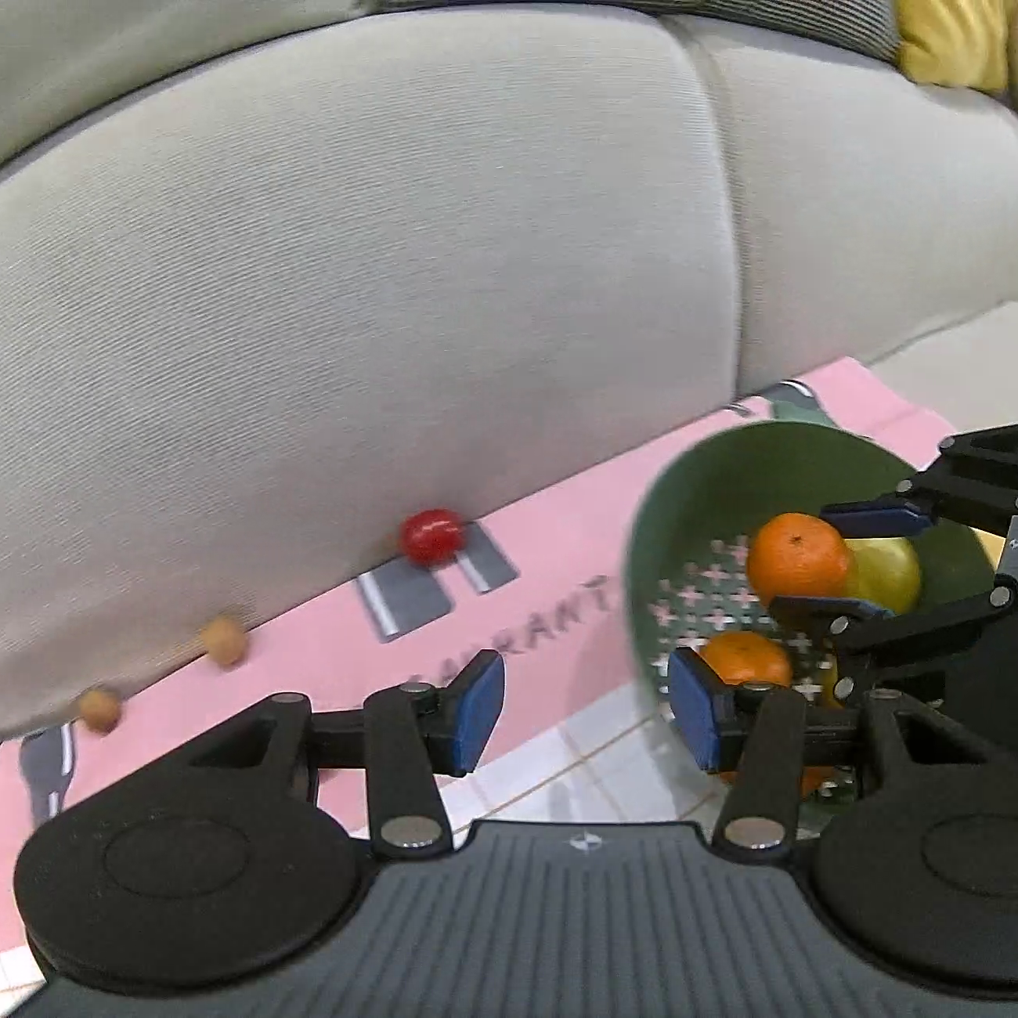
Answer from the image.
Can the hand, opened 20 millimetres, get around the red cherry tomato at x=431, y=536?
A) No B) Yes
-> A) No
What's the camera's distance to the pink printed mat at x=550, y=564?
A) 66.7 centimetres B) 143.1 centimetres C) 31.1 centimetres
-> C) 31.1 centimetres
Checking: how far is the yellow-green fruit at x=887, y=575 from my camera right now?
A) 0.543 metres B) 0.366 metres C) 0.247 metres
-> C) 0.247 metres
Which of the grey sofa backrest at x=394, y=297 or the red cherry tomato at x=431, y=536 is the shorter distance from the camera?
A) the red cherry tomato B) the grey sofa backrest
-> B) the grey sofa backrest
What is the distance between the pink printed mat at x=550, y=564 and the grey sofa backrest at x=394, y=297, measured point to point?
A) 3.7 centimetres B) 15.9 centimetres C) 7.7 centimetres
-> B) 15.9 centimetres
